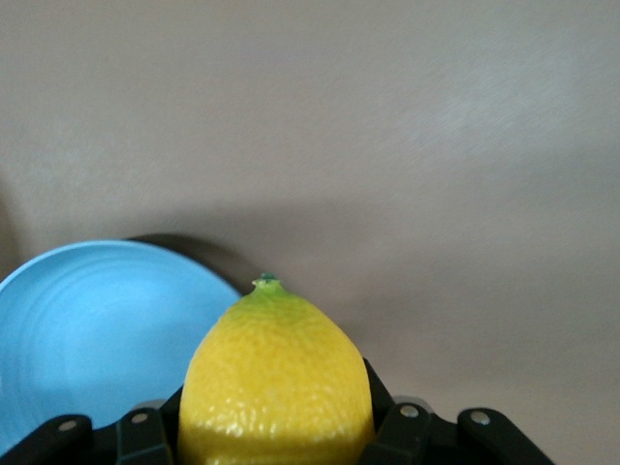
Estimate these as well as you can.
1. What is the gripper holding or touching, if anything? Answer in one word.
Lemon
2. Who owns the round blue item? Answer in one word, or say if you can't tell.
Unknown
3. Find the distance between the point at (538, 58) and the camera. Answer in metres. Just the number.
0.199
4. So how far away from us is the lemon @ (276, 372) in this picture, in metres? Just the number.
0.099
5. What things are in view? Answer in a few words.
A lemon, a blue plate and black gripper fingers
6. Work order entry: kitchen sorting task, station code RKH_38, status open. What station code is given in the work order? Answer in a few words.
Station code RKH_38
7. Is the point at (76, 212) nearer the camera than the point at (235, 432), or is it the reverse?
point at (235, 432)
